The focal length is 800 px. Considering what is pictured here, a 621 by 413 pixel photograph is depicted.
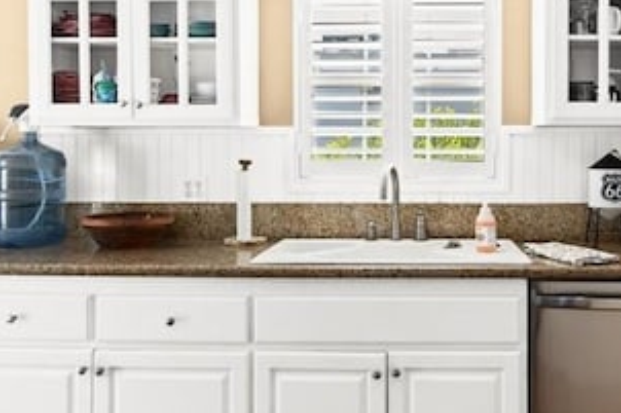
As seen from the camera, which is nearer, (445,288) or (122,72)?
(445,288)

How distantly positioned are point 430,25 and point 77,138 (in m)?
1.58

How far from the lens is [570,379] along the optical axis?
2.67 metres

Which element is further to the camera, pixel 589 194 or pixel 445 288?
pixel 589 194

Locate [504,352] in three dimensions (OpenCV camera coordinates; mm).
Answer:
(654, 488, 2667)

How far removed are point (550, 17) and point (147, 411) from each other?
2.01 meters

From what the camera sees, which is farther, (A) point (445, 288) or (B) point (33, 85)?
(B) point (33, 85)

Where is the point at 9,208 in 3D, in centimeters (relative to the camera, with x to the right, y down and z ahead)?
(-118, 0, 331)

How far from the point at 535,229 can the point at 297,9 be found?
1371 mm

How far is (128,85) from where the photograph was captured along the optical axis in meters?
3.15

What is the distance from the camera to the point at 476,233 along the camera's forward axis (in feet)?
10.6

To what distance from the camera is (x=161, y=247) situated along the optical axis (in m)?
3.25

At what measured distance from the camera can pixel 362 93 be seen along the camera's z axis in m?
3.37

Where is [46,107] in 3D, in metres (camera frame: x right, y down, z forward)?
(-1.02, -0.39, 3.20)

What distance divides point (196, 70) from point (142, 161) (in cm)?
55

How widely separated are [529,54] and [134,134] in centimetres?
170

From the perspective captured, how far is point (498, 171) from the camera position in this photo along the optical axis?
3.30 m

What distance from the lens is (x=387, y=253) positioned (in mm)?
2991

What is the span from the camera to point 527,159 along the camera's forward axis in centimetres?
328

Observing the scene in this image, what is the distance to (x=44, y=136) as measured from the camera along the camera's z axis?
3.53 metres

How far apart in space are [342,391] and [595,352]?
861 mm
